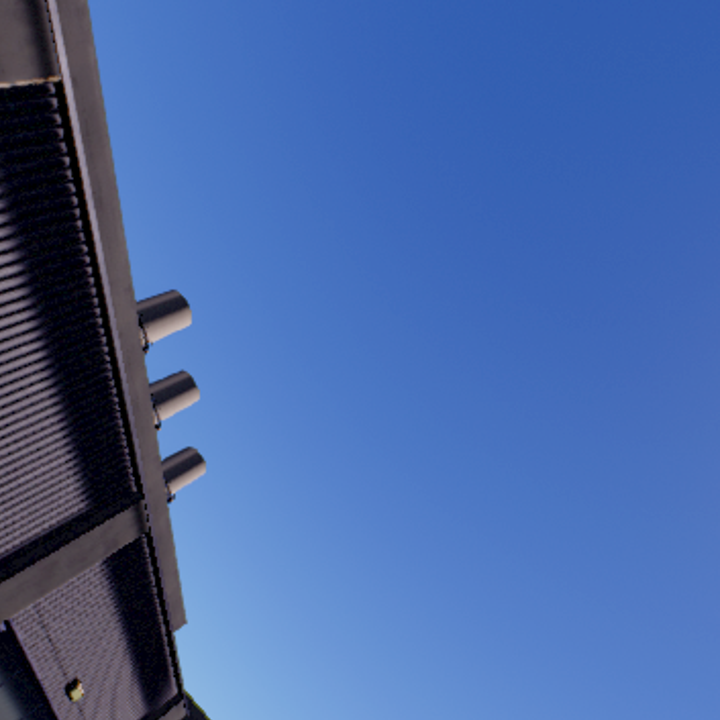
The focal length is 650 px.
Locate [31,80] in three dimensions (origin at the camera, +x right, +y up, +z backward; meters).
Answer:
(-3.36, 2.88, -7.28)

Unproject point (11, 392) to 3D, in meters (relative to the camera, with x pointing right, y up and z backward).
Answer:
(-4.58, -0.47, -9.23)

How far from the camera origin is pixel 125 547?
12572mm

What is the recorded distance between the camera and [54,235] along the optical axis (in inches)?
336

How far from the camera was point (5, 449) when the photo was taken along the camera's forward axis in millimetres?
9611

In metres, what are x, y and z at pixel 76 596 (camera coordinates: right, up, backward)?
(-5.05, -4.31, -12.28)

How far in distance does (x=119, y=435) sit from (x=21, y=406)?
5.99ft

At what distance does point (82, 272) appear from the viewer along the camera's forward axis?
9.06 meters

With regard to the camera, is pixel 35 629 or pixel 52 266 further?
pixel 35 629

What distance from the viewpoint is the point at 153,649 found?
15.1 metres

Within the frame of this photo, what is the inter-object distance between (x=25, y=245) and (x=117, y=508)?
5.15 m

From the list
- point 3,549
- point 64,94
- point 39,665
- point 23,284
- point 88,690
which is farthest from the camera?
point 88,690

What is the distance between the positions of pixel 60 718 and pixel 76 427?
7.48 meters

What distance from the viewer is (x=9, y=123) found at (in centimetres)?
754

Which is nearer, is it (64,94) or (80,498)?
(64,94)

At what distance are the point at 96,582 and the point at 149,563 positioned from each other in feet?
3.67

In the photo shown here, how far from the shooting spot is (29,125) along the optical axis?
7698 millimetres

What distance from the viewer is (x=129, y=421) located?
35.0 feet

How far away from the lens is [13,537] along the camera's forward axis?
10.5m

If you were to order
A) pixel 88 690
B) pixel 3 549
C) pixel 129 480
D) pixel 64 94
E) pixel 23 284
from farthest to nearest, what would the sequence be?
pixel 88 690 → pixel 129 480 → pixel 3 549 → pixel 23 284 → pixel 64 94

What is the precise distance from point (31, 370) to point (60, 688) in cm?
765

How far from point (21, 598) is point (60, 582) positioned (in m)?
0.61

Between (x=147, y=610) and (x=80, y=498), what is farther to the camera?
(x=147, y=610)
